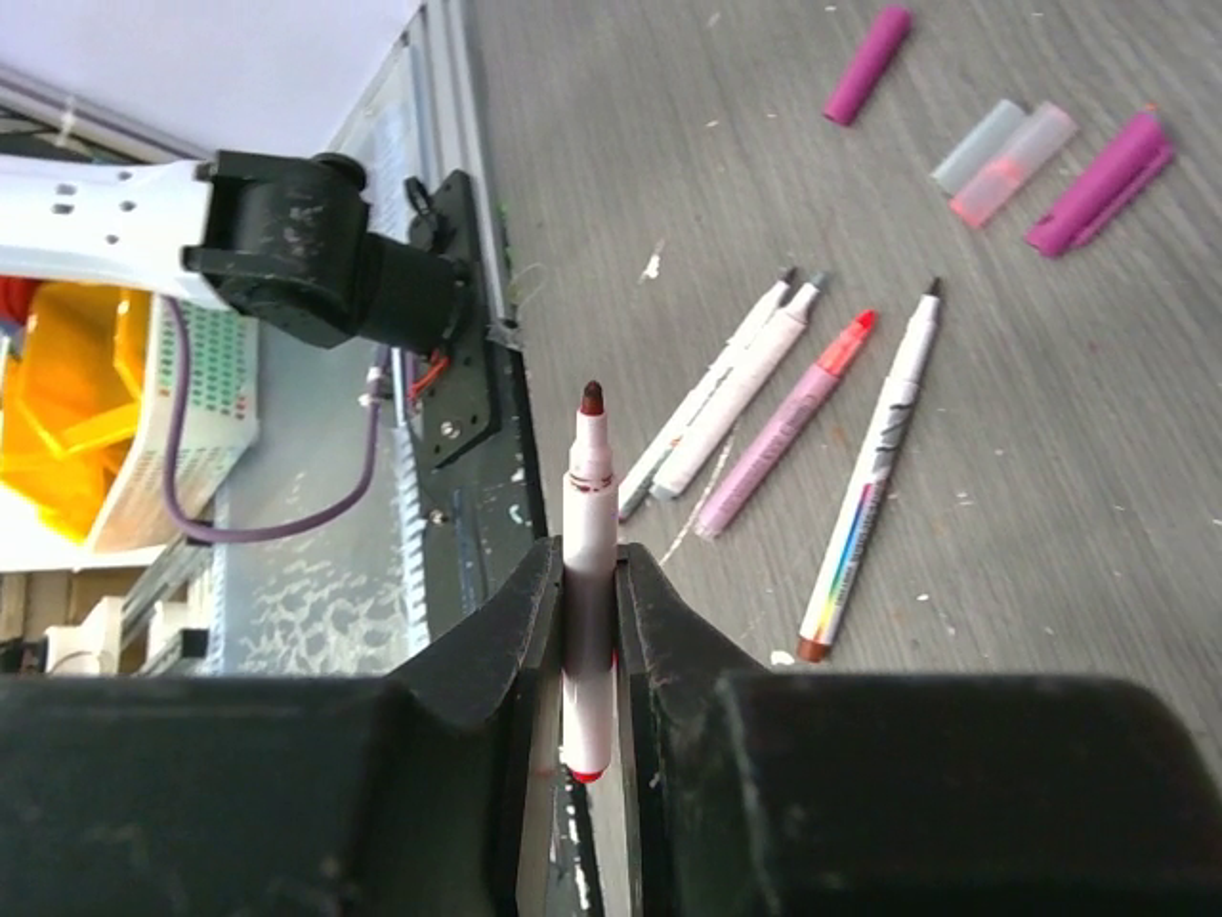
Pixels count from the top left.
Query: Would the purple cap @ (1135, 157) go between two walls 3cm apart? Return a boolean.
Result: true
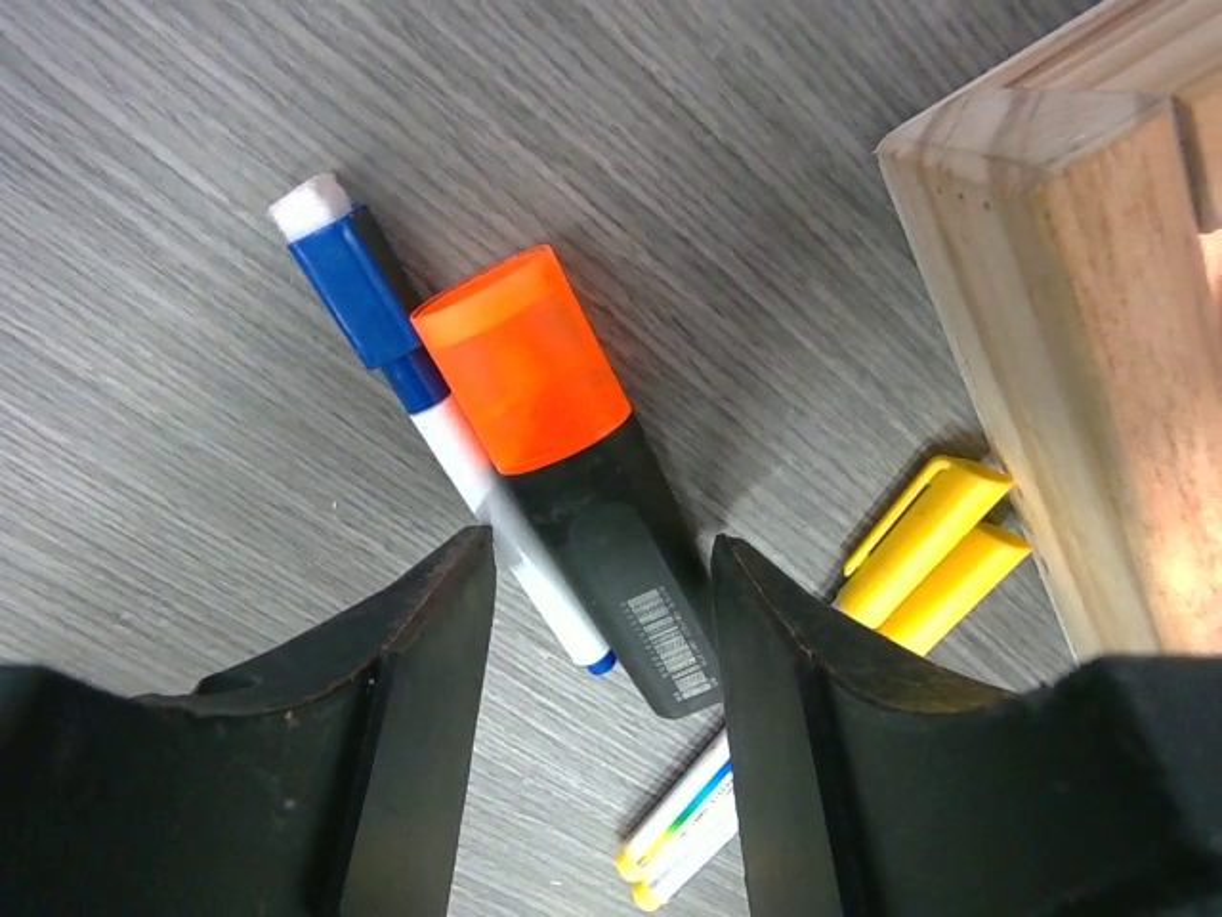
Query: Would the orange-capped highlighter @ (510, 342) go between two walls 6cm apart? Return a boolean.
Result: true
